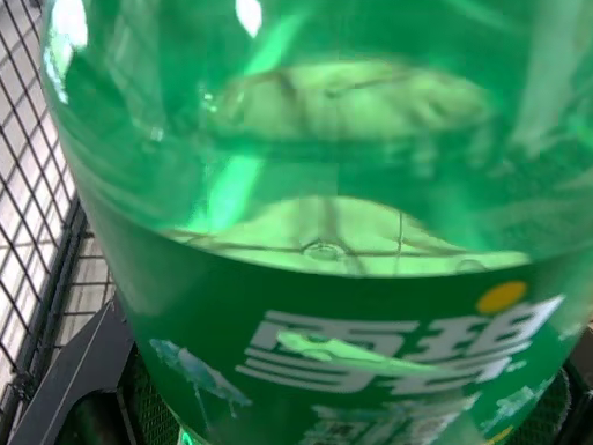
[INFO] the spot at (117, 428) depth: 6.3 cm.
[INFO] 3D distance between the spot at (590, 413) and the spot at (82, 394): 6.8 cm.
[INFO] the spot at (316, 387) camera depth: 5.4 cm.
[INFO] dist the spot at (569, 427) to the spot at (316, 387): 3.8 cm.
